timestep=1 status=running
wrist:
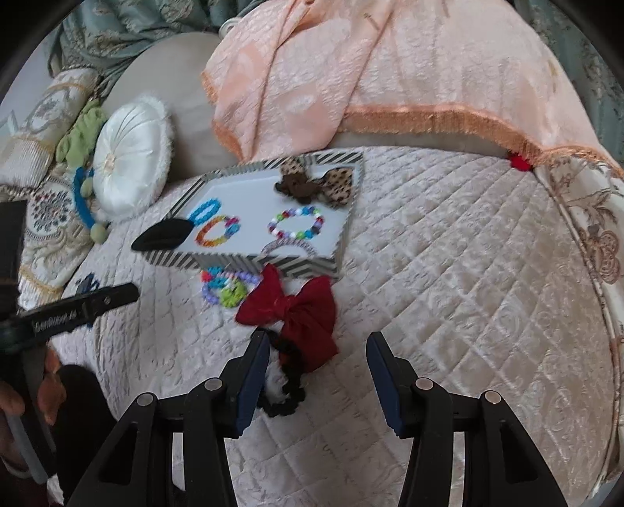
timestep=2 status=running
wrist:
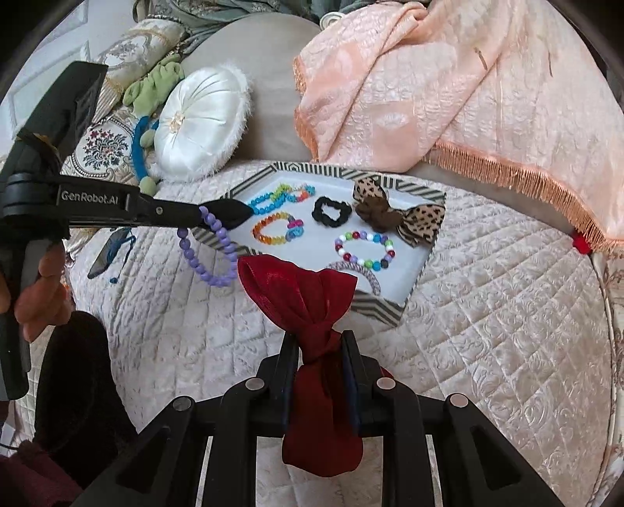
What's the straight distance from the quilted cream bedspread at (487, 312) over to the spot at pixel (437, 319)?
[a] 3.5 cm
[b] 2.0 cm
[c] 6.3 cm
c
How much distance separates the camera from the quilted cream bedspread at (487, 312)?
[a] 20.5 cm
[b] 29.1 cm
a
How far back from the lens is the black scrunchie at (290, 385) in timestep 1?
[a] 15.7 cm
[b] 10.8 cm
a
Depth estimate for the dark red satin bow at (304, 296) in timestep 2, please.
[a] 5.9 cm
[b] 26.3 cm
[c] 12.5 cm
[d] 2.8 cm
c
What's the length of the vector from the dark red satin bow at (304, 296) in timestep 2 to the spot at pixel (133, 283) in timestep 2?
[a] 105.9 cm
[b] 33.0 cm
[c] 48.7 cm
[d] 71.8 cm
b
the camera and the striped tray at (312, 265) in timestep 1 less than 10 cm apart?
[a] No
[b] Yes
a
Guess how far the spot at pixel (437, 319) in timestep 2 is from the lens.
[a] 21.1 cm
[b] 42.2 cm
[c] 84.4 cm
a
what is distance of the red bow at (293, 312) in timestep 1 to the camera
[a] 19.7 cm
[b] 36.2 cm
a
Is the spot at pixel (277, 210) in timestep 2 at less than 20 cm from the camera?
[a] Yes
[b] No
b
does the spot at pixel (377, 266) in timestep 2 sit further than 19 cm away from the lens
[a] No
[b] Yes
b
